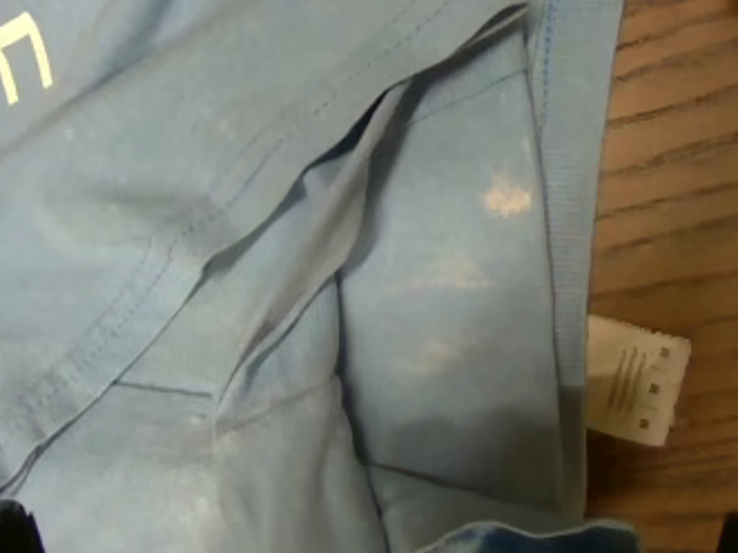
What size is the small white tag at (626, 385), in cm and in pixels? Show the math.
Real size: about 2.6 cm
Opposite edges: (613, 436), (641, 328)
Size in pixels = sqrt((641 - 613)^2 + (436 - 328)^2) = 112 px
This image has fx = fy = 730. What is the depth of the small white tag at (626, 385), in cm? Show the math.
Depth = focal length * real size / size in pixels = 730 * 2.6 / 112 = 16.9 cm
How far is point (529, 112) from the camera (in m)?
0.168
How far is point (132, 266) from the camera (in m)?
0.190
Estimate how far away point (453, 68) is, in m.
0.168
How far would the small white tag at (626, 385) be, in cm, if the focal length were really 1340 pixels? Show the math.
Depth = focal length * real size / size in pixels = 1340 * 2.6 / 112 = 31.1 cm
